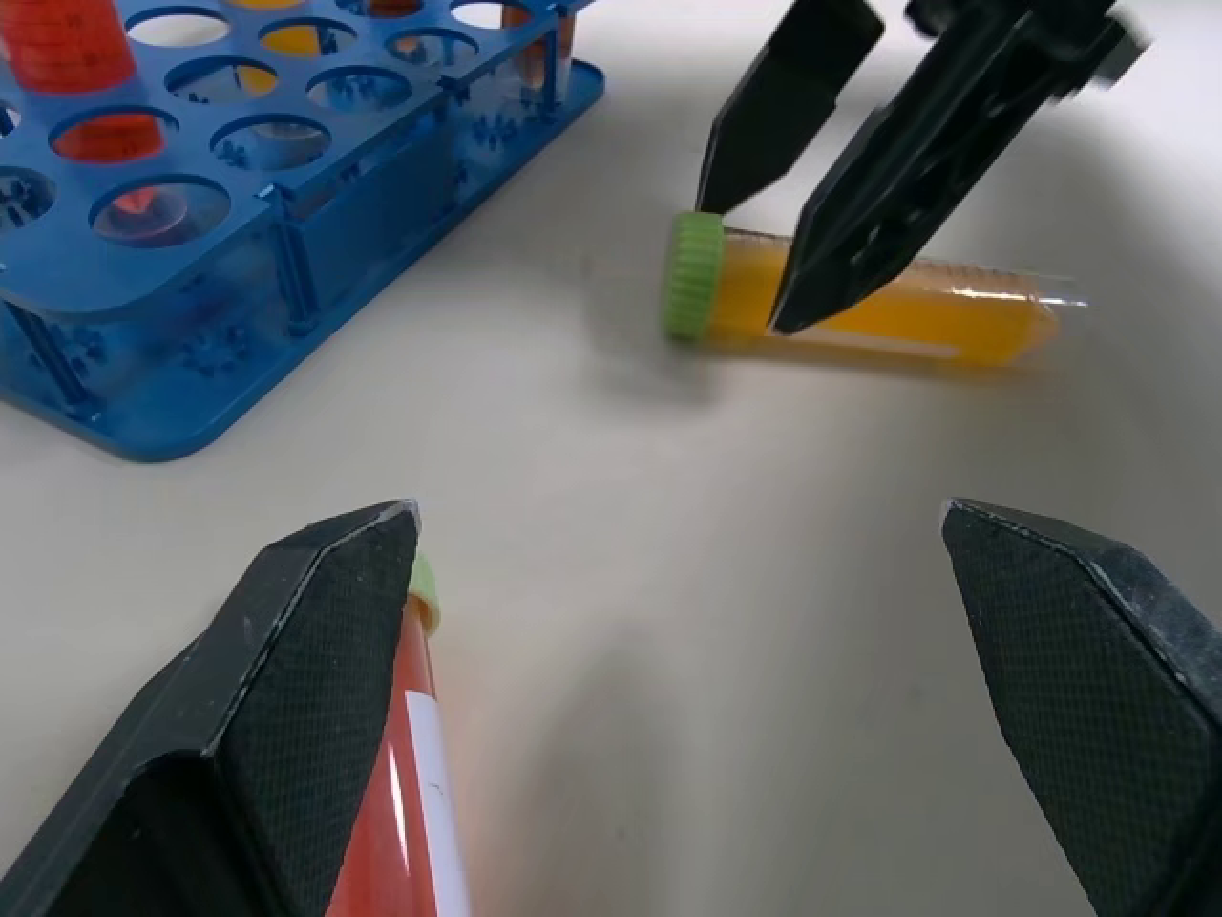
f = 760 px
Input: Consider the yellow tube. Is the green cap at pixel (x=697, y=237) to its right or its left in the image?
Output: left
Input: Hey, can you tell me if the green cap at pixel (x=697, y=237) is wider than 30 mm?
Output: No
